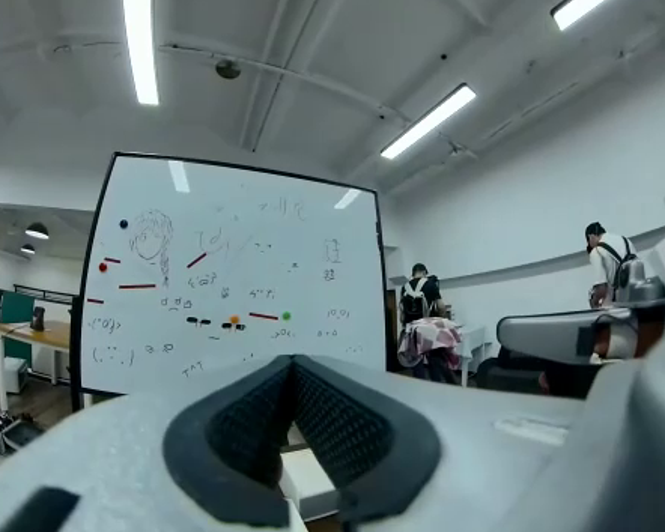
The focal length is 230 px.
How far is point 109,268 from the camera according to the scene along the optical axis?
0.543 meters

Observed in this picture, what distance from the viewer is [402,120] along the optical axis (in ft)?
8.612

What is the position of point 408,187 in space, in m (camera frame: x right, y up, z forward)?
(1.524, 1.514, 4.327)

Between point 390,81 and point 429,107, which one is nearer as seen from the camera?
point 390,81

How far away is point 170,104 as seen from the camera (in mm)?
2189

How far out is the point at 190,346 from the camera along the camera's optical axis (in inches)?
25.24

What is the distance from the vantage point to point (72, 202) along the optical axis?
5.684ft

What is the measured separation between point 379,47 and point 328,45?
55.8cm

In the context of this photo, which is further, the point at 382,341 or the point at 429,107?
the point at 429,107

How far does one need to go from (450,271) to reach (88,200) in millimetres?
5524

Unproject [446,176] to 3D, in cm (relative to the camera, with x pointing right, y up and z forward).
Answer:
(203.0, 150.9, 373.9)

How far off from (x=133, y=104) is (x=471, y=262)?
18.364 ft

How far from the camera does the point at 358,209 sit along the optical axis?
1074 millimetres

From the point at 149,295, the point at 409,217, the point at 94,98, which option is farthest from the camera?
the point at 409,217

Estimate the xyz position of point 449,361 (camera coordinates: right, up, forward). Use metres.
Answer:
(0.529, -0.426, 0.974)

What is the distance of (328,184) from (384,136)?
287.3 centimetres

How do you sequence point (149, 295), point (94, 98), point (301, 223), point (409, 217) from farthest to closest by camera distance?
point (409, 217) > point (94, 98) > point (301, 223) > point (149, 295)

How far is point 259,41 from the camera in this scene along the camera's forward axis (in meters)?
1.693

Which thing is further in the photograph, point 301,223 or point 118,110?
point 118,110

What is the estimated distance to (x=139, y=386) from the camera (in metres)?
0.533

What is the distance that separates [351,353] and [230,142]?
11.731 feet

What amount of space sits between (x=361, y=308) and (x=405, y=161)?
143.89 inches

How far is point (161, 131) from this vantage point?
8.009 feet
